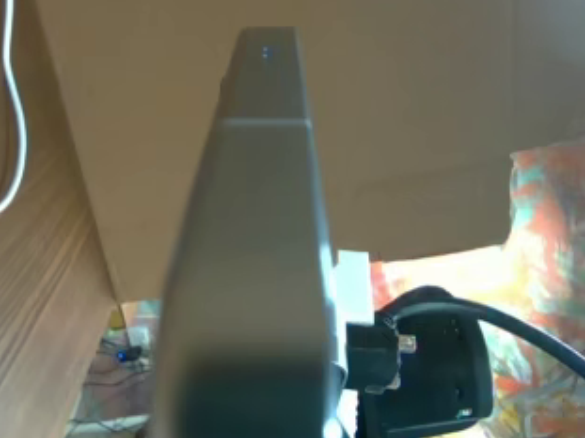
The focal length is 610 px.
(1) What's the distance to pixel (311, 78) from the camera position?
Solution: 34.1 inches
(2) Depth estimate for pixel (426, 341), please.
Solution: 10.3 inches
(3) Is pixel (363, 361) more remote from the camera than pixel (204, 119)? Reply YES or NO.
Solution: NO
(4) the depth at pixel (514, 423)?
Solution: 120.1 inches
